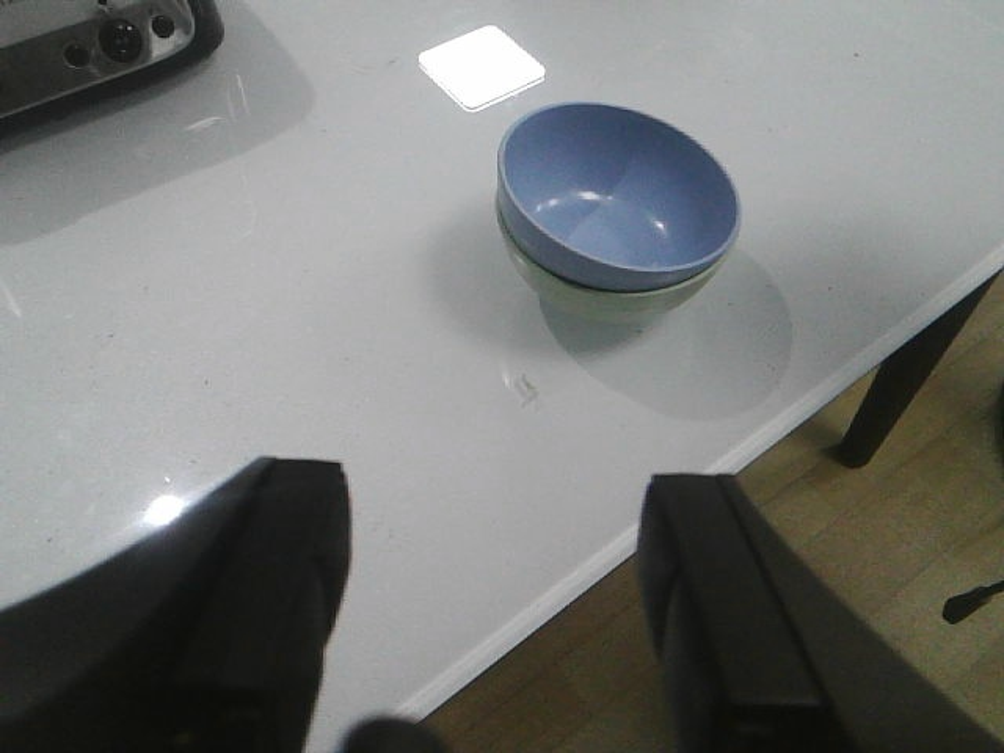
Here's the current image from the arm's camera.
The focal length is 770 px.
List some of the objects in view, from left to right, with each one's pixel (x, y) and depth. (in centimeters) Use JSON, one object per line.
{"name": "black electronic device", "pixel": [55, 55], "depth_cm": 52.2}
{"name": "light green bowl", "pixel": [596, 305], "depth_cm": 39.6}
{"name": "blue bowl", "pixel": [598, 196], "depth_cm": 47.9}

